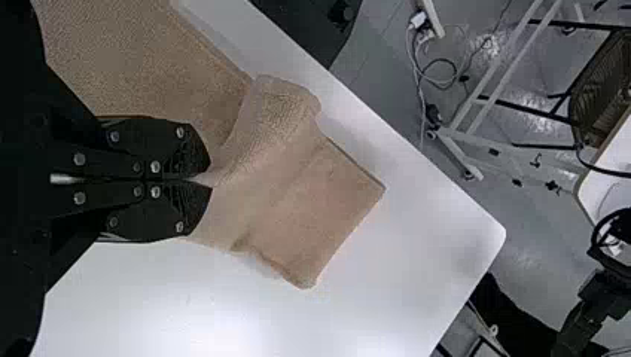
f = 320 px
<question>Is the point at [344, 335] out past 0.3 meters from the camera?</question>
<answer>yes</answer>
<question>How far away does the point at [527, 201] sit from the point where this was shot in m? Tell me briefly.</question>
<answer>Somewhere near 2.27 meters.</answer>
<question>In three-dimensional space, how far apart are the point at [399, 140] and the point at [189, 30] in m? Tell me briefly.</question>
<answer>Just about 0.30 meters.</answer>
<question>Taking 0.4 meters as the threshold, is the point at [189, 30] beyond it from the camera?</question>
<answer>no</answer>
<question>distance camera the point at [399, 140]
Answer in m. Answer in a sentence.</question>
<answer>It's roughly 0.46 meters from the lens.</answer>
